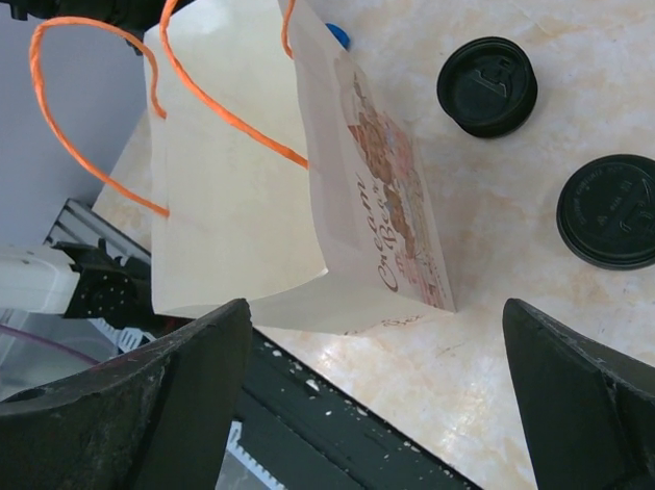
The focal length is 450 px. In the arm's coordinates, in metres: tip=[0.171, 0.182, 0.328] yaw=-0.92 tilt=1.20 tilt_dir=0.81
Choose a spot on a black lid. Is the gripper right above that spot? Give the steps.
Black lid: at (623, 206)
Spot straight below the gripper: (507, 356)
Gap right in the picture ≈ 0.105 m
Gap up in the picture ≈ 0.098 m
Picture right, in the arm's axes = (cos(yaw), sin(yaw)) = (cos(-0.92), sin(-0.92)) = (0.606, -0.796)
Picture up, in the arm's axes = (-sin(yaw), cos(yaw)) = (0.796, 0.606)
Move = gap right × picture right + gap up × picture up = 0.105 × (0.606, -0.796) + 0.098 × (0.796, 0.606) = (0.142, -0.024) m
New position = tip + move = (0.171, 0.182) + (0.142, -0.024) = (0.313, 0.158) m
Distance to move = √(0.142² + (-0.024)²) = 0.144 m
Lined up (within 0.02 m)? 0.144 ≥ 0.02, so no
